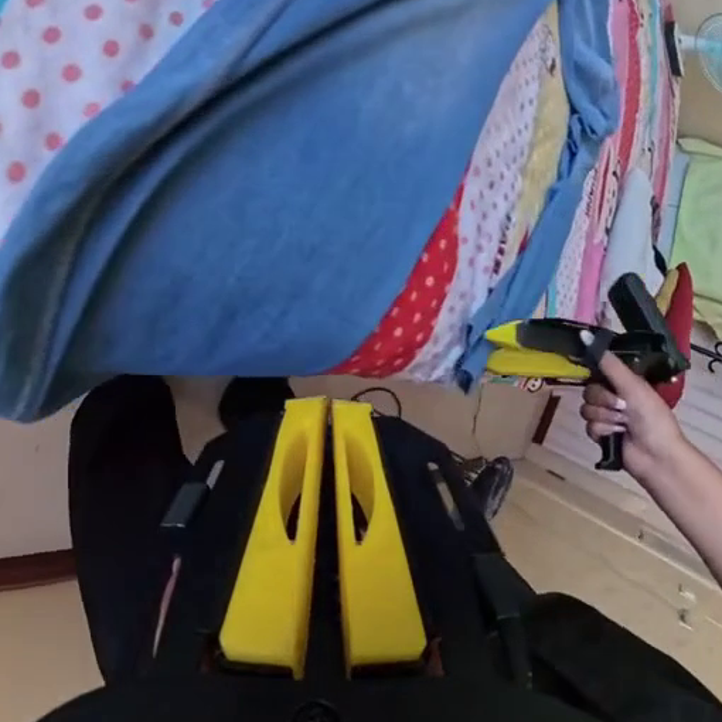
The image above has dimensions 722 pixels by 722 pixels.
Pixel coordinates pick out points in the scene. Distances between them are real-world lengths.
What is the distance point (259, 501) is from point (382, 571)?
31 mm

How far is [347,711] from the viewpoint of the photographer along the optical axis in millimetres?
41

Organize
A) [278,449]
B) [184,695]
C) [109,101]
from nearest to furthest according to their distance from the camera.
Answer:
[184,695] → [278,449] → [109,101]

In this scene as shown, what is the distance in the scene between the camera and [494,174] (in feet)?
1.178

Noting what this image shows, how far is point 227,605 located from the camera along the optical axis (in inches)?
2.34

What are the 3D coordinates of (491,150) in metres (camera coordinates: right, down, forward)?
(0.126, -0.203, 0.346)

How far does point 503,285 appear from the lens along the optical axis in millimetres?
413

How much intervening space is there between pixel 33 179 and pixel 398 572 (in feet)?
0.644

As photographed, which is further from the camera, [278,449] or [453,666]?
[278,449]

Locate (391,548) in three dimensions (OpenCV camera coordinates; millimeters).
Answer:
(6, 37, 73)

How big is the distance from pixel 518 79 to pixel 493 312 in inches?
10.21

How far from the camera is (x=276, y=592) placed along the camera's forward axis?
0.063 meters

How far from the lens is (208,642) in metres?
0.054

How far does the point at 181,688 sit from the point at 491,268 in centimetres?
41.3

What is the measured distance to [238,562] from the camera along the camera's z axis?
68 millimetres

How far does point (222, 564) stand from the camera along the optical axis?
0.067 metres

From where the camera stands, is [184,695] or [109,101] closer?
[184,695]

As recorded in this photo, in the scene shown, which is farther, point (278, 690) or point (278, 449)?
point (278, 449)

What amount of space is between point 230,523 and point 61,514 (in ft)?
3.372

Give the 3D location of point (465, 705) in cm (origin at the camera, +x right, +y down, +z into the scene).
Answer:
(1.6, 4.8, 4.2)

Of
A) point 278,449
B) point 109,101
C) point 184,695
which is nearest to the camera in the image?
point 184,695

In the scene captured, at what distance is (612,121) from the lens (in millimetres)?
518

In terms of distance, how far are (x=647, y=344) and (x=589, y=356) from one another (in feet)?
0.219
